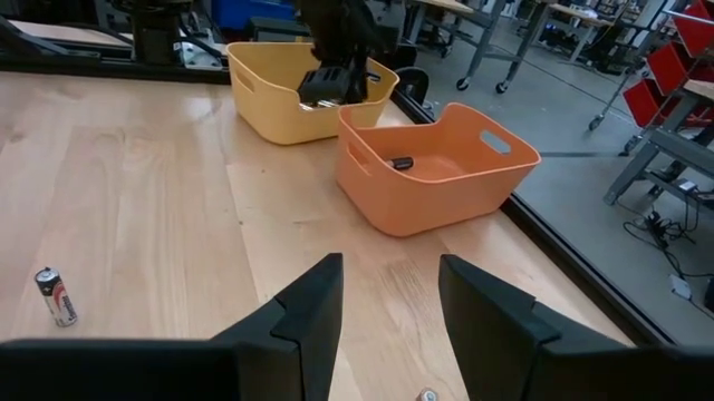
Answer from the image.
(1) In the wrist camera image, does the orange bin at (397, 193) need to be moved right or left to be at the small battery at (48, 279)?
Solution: left
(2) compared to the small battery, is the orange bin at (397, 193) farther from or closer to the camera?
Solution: farther
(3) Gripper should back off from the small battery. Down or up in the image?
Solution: up
